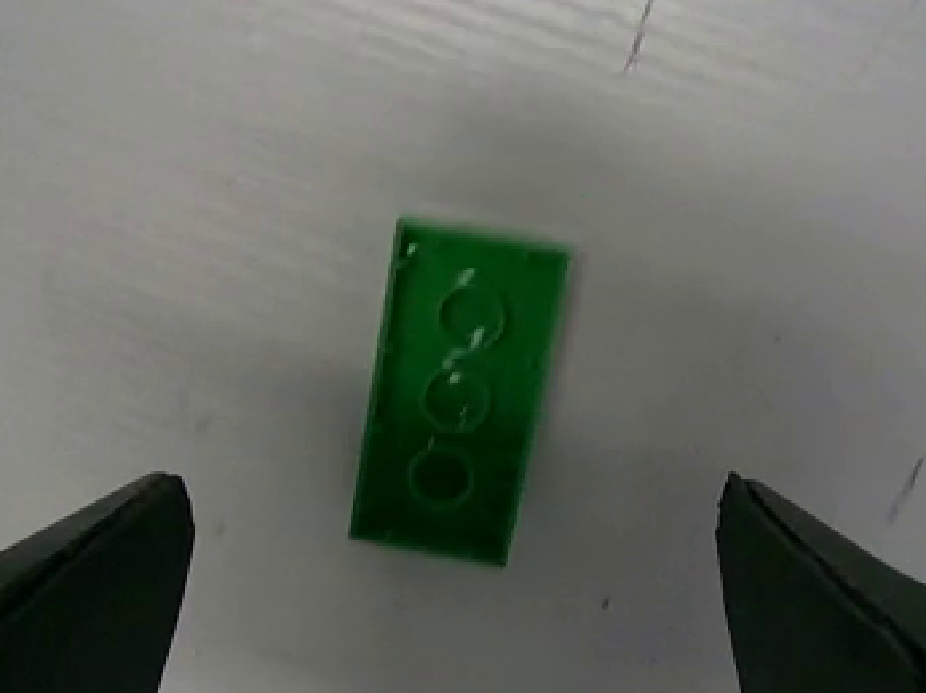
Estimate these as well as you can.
Question: How wide does the dark green lego measure, in cm? Just the number.
Answer: 3

Question: Distance of the dark green lego from the lens, in cm? Just the number.
Answer: 20

Question: Longest side of the dark green lego — how long, in cm? Just the number.
Answer: 6

